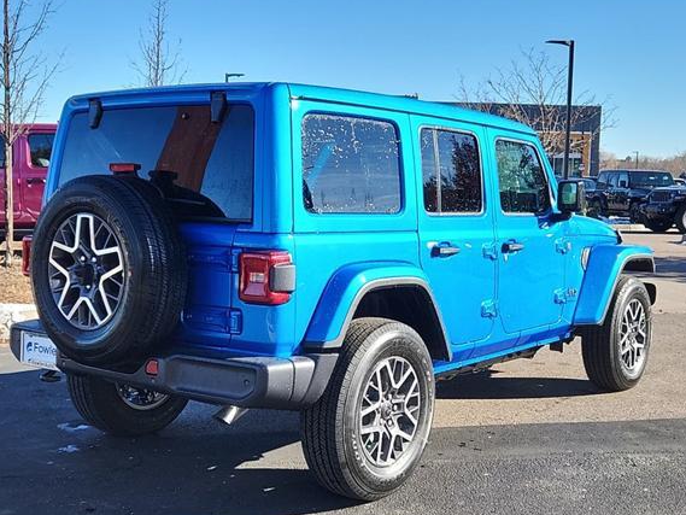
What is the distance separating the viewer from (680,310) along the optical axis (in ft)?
33.2

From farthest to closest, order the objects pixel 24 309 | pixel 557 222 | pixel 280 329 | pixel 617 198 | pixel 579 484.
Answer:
pixel 617 198 → pixel 24 309 → pixel 557 222 → pixel 579 484 → pixel 280 329

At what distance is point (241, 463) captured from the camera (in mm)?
4528

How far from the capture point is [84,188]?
11.8ft

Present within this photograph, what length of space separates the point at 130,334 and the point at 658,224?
22685mm

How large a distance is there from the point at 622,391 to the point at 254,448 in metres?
3.09

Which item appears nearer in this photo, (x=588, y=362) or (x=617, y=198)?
(x=588, y=362)

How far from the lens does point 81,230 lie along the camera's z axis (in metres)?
3.66

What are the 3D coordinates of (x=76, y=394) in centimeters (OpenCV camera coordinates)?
(-162, 83, 481)

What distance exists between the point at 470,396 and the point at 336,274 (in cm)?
274

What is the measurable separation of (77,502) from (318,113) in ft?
7.38

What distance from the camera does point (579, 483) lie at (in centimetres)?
425

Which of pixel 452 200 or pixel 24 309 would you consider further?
pixel 24 309

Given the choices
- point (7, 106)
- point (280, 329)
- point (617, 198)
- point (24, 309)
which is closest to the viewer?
point (280, 329)

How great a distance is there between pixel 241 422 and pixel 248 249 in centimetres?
218

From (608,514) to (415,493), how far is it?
0.95 m

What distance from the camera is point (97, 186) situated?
3.59m

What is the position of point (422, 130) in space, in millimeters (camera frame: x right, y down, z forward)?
(447, -712, 4438)

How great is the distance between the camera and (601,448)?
4848 millimetres

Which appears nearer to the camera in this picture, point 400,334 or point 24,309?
point 400,334

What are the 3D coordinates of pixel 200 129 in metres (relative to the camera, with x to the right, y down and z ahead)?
(-0.69, -0.62, 3.82)

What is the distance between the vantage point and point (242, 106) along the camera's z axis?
3.66 metres

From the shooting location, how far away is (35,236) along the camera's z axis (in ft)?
12.5
